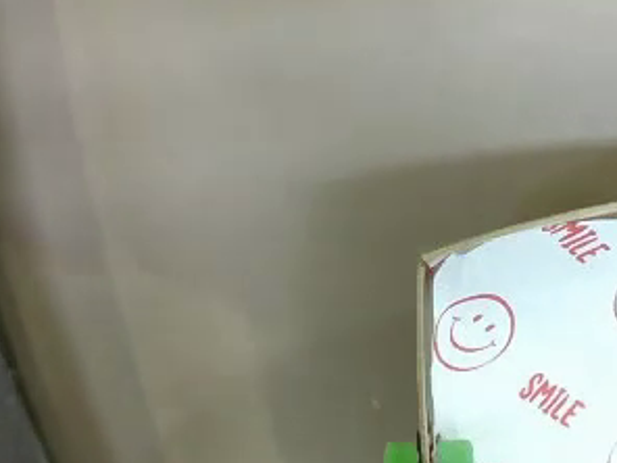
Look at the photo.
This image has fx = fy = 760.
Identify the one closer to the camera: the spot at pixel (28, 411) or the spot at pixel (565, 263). the spot at pixel (565, 263)
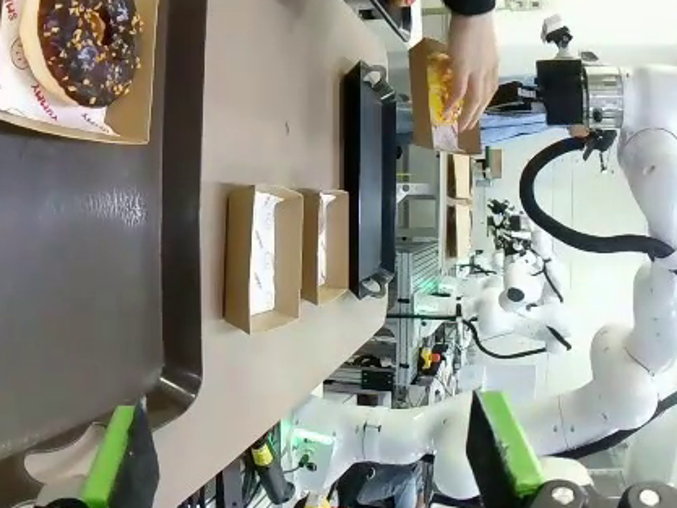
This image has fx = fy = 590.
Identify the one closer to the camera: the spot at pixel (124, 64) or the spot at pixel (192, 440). the spot at pixel (124, 64)
